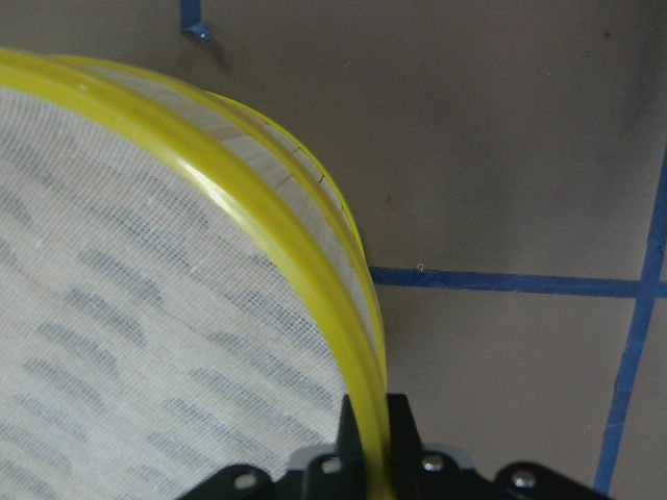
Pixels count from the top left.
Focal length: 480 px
From the camera's point of view, which is nearer: the spot at (359,368) or the spot at (453,88)?
the spot at (359,368)

how far away is the spot at (474,391) from the camera in this shot
Use millimetres. Roughly is fine.
284 millimetres

Which is closer to the camera if you compare the spot at (467,309) and the spot at (285,225)?
the spot at (285,225)

Tell me the distance between the spot at (474,391) and the spot at (467,309). Use millimetres. Roughly is fine.
52 millimetres

depth check: the spot at (348,143) beyond the spot at (245,326)?
yes

How far does the spot at (359,368) sit from the spot at (285,225) (millimetres)? Roughly is fine.
39 millimetres

